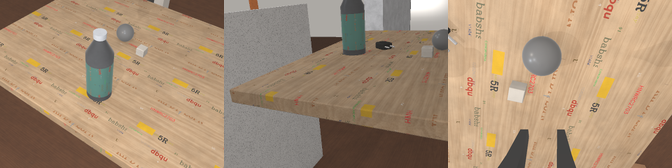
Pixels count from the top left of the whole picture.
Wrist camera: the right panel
How far is the cube near (517, 91) beyond the ball near (541, 56) as seen from the camera? Answer: approximately 2.4 inches
What distance is the spot at pixel (579, 82) from the camera at? Answer: approximately 12.1 inches
Estimate how far from the lens the spot at pixel (478, 30) is. Answer: approximately 10.3 inches
The spot at pixel (629, 42) is how far from the camera? Answer: approximately 10.7 inches
The spot at pixel (544, 7): more than 7 inches from the lens or not? True or false? Answer: true
Say whether the spot at pixel (623, 53) sits closer to the lens than the spot at pixel (664, 159) does. True or false? Answer: true
The spot at pixel (629, 42) and the spot at pixel (478, 30): distance? Answer: approximately 9.1 inches
